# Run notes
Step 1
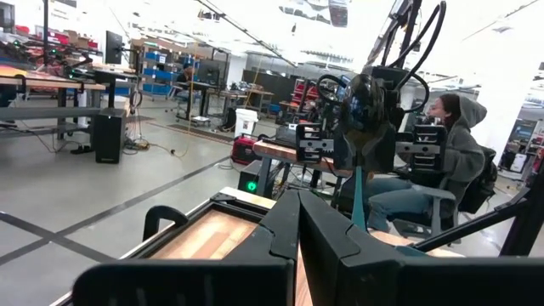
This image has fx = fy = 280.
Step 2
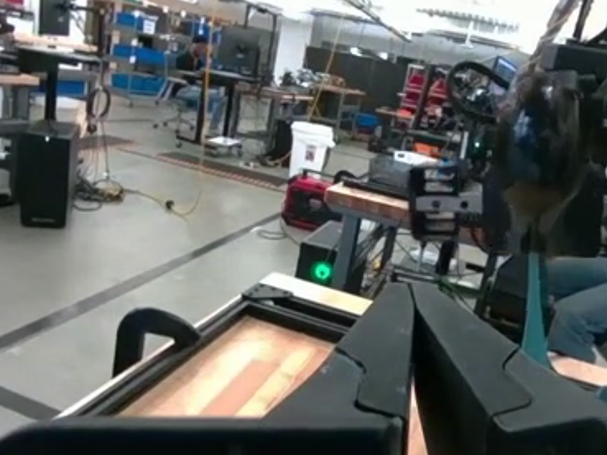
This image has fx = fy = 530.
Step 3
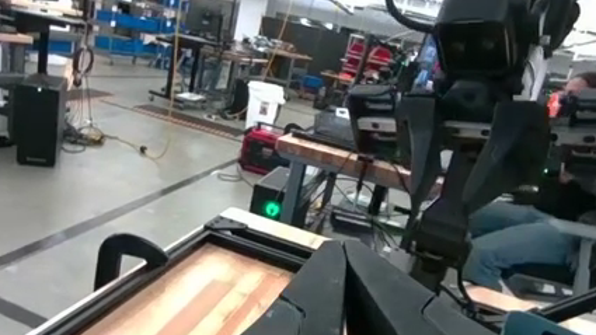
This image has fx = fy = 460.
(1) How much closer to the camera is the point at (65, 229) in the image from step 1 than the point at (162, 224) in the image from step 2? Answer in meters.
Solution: 1.88 meters
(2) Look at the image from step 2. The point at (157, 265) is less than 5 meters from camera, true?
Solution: yes
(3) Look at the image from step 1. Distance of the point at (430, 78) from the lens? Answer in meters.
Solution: ~4.63 meters
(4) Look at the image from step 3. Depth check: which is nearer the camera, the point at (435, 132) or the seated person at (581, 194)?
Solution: the point at (435, 132)
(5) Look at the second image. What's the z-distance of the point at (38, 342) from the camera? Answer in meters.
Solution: ~2.24 meters
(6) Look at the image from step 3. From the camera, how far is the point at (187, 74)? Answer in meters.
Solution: ~5.51 meters
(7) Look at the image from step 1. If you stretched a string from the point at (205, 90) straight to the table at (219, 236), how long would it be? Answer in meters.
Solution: ~5.07 meters
